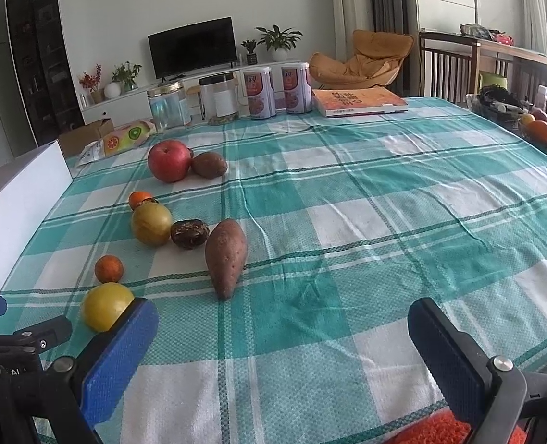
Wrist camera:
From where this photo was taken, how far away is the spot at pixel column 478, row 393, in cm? It's about 5.5 centimeters away.
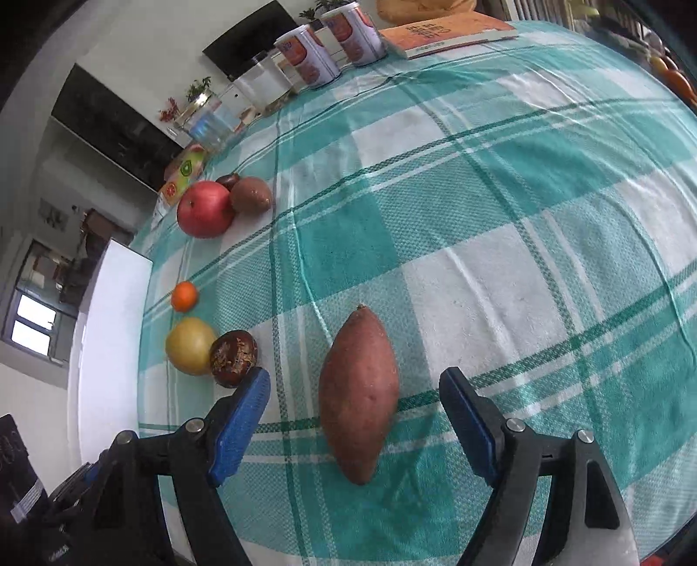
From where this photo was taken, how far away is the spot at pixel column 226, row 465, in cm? It's about 6.4 centimeters away.
